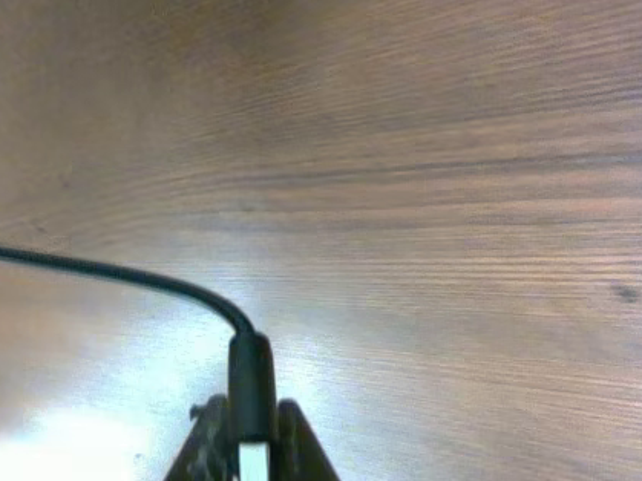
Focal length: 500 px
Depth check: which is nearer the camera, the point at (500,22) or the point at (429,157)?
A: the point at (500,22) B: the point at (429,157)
A

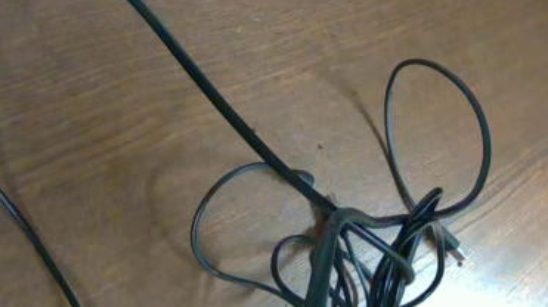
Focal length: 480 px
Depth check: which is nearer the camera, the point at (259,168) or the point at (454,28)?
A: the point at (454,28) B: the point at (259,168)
B

